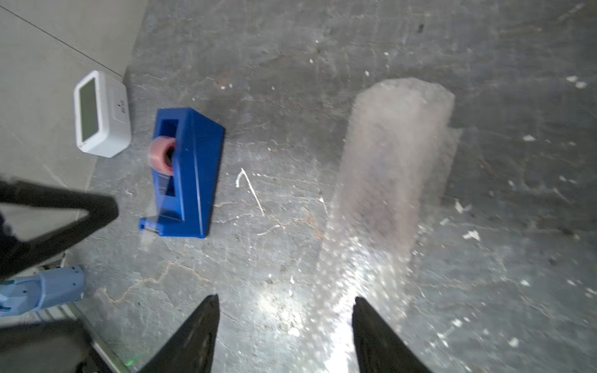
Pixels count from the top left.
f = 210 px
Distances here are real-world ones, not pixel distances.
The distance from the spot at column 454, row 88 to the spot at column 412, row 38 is 7.0 cm.
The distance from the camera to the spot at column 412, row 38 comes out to 22.6 cm.
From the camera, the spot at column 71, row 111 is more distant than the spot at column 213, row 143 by 14.7 cm.
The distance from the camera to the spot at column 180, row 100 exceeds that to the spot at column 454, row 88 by 14.1 cm.
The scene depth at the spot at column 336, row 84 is 25.1 cm.
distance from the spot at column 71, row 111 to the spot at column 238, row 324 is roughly 51.8 cm
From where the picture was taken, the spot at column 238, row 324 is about 26.1 cm away.
